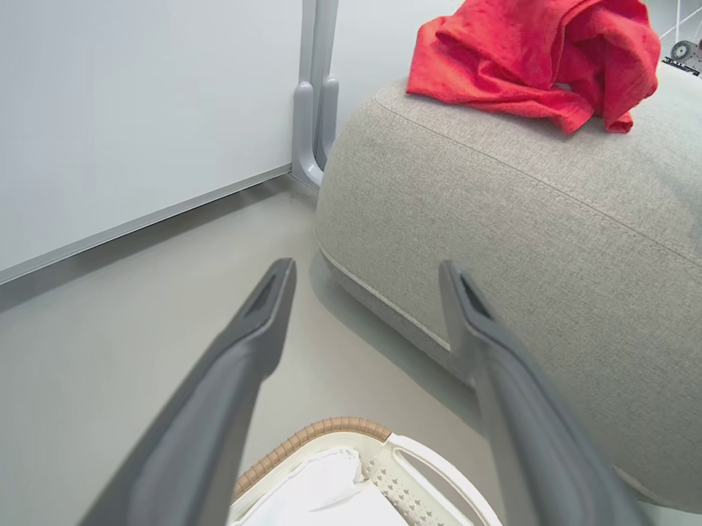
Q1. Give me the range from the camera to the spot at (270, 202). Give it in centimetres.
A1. Its depth is about 74.1 cm.

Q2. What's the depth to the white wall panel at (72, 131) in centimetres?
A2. I'd estimate 40.8 cm.

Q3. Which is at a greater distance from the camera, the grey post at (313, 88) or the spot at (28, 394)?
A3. The grey post at (313, 88), it's more distant.

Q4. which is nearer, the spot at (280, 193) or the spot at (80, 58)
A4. The spot at (80, 58) is nearer the lens.

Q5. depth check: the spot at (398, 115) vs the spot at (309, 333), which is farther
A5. The spot at (309, 333) is the farther one.

